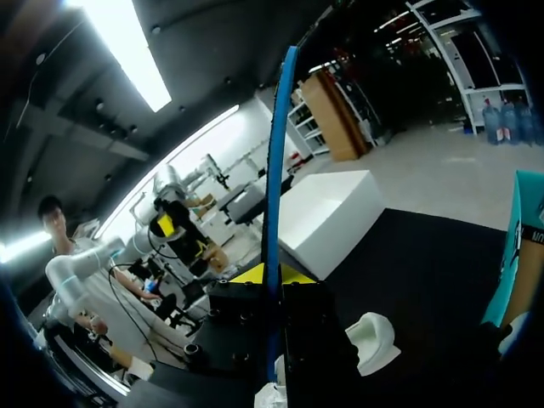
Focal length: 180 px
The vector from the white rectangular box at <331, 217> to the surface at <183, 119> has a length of 5.16 meters.
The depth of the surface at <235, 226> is 4.00 meters.
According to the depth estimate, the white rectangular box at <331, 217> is 0.41 meters from the camera.
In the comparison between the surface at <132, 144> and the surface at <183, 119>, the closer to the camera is the surface at <132, 144>.
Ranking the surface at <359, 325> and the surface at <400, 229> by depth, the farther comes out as the surface at <400, 229>.
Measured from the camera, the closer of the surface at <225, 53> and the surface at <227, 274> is the surface at <227, 274>.
